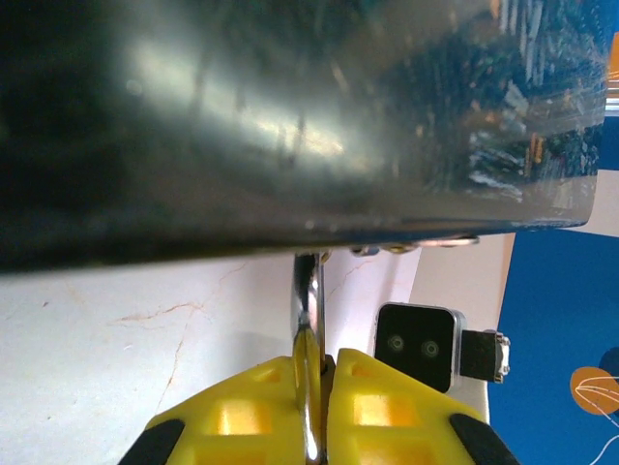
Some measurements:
<question>Please report the distance between the lens and the spot at pixel [496, 317]. Report lengths in cm.</question>
<answer>59.6 cm</answer>
<question>Depth of the spot at pixel [365, 265] from the viewer, in cm?</question>
<answer>37.2 cm</answer>
<question>depth from camera for the spot at pixel [395, 381]
Report lengths in cm.</question>
<answer>7.4 cm</answer>
